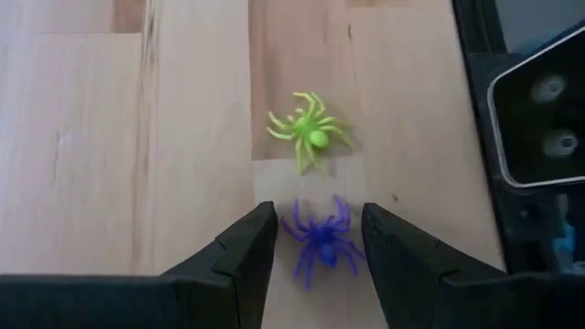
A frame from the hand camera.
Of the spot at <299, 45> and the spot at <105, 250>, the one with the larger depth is the spot at <299, 45>.
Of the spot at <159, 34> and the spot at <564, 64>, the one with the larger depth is the spot at <159, 34>.
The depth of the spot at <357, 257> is 0.111 m.
